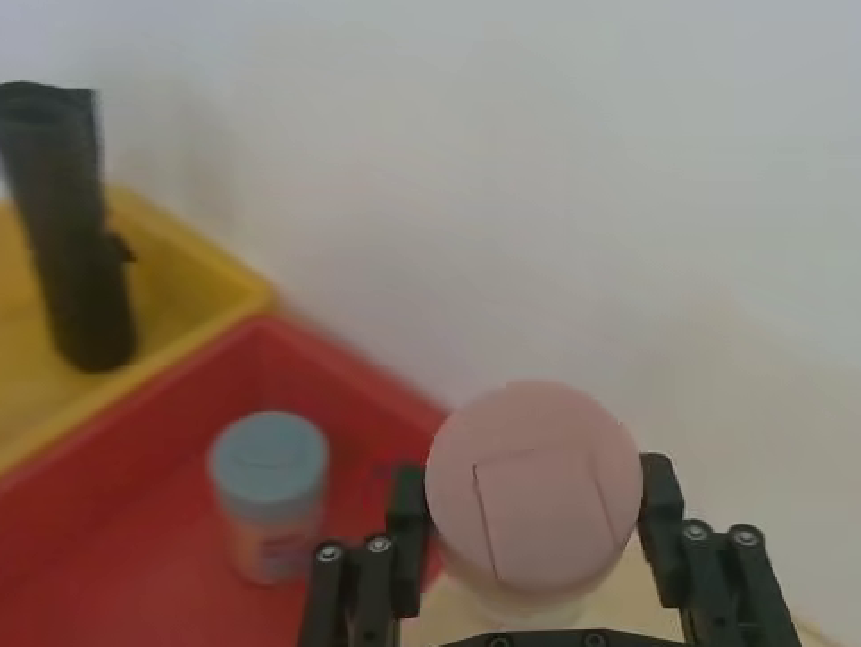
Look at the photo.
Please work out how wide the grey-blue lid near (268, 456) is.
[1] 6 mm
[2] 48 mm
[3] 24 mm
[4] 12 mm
2
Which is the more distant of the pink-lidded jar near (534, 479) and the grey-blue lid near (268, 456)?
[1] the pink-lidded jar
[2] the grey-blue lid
2
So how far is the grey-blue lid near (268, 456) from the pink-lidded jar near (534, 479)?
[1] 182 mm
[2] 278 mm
1
